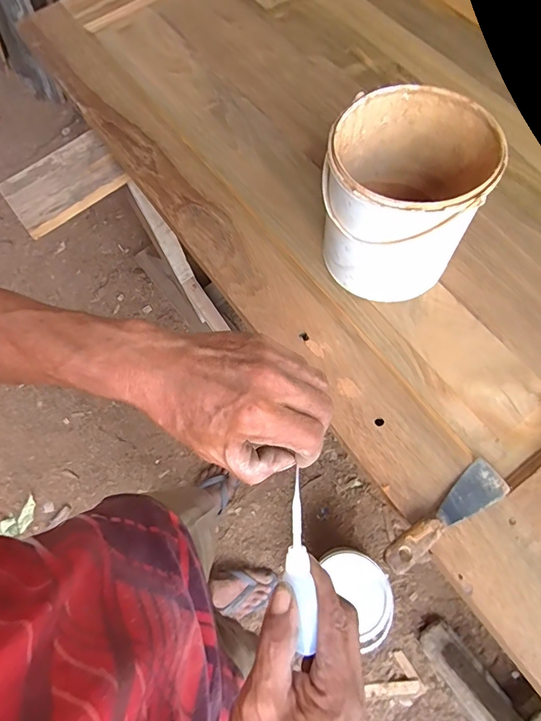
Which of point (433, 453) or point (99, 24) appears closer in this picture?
point (433, 453)

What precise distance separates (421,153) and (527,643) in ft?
1.885

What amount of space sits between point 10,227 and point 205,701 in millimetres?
1782

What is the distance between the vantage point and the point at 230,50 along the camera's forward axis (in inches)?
33.23

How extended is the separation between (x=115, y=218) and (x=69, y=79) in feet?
2.828

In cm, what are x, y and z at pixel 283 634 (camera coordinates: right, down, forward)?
(0.9, 17.6, 28.2)

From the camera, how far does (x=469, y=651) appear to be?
1100 millimetres

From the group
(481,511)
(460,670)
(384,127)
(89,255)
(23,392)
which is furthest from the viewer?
(89,255)

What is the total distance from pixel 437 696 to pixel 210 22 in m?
1.595

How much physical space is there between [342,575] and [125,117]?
1.036 metres

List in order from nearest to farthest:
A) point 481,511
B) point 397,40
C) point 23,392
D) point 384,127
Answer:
1. point 481,511
2. point 384,127
3. point 397,40
4. point 23,392

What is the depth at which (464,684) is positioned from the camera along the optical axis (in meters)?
1.037

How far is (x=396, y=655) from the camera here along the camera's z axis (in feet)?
3.640

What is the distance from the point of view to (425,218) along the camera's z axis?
513mm

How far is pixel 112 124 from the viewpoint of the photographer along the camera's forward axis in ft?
2.482

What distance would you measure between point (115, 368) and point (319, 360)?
1.095ft

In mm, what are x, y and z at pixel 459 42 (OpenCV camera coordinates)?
(352, -592, 813)

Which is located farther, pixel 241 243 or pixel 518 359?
pixel 241 243

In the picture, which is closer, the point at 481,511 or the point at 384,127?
the point at 481,511

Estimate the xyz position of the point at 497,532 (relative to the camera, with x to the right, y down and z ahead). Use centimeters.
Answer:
(25.0, 19.0, 48.3)

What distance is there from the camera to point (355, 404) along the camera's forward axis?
54.6 cm

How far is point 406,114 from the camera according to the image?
0.533m

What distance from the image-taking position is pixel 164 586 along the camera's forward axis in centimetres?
45.0
